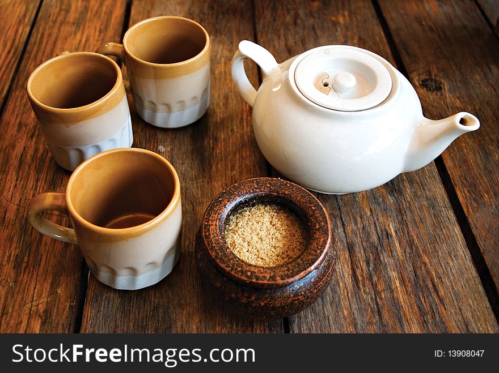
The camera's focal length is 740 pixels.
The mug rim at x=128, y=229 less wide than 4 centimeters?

no

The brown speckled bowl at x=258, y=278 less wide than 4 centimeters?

no

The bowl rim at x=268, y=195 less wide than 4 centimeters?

no

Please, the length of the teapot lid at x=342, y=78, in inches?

about 3.1 inches

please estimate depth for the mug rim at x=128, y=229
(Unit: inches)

about 20.1 inches

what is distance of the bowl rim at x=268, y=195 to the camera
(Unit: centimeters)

about 57.7 centimeters

